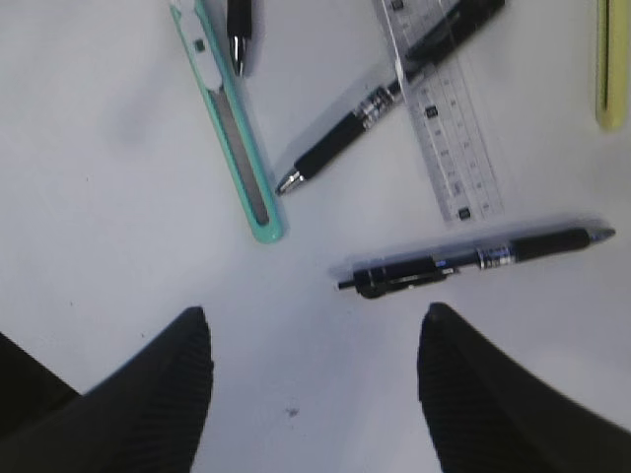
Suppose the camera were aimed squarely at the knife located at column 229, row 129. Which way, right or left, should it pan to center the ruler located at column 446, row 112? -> right
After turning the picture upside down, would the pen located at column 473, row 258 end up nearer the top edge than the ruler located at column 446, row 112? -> yes
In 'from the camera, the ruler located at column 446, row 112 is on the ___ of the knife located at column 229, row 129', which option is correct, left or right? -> right
